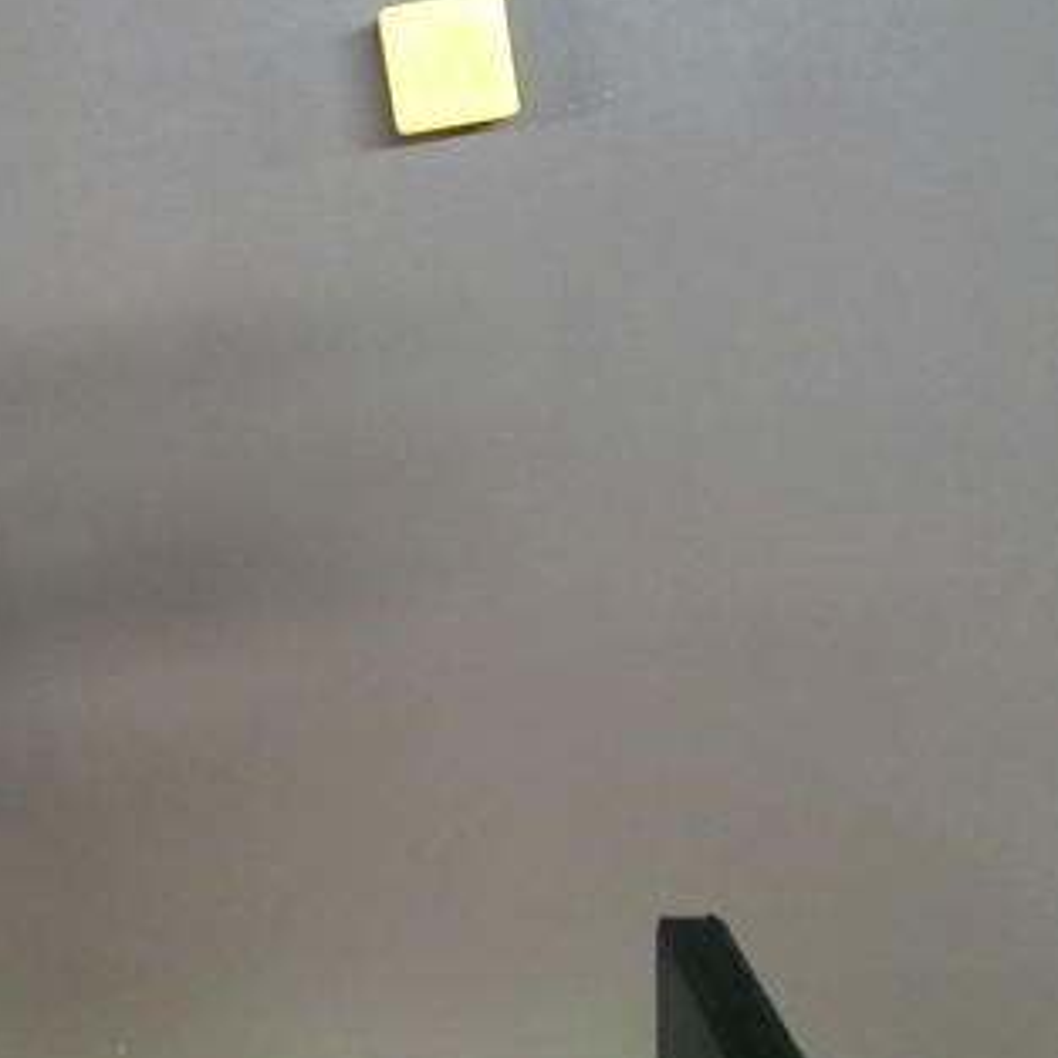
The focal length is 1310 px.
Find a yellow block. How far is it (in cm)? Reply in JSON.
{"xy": [444, 45], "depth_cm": 51.6}
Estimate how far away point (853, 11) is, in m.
0.553
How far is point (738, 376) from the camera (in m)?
0.594
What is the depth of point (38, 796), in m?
0.654
